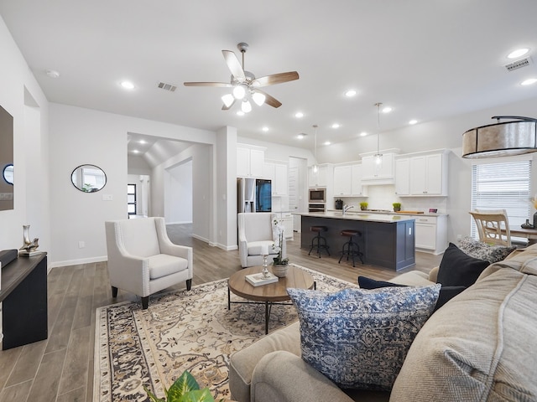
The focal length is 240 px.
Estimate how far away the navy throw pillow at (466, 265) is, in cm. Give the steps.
Opposite edges: (442, 255), (480, 274)
True size ≈ 27.4 cm
Size in the image = √((480 - 442)² + (274 - 255)²) = 42 px
Depth = focal length · true size / size in the image = 240 · 27.4 / 42 = 156.6 cm
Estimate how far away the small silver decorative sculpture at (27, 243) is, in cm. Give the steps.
Opposite edges: (29, 225), (29, 256)
True size ≈ 28.6 cm
Size in the image = 256 - 225 = 31 px
Depth = focal length · true size / size in the image = 240 · 28.6 / 31 = 221.4 cm
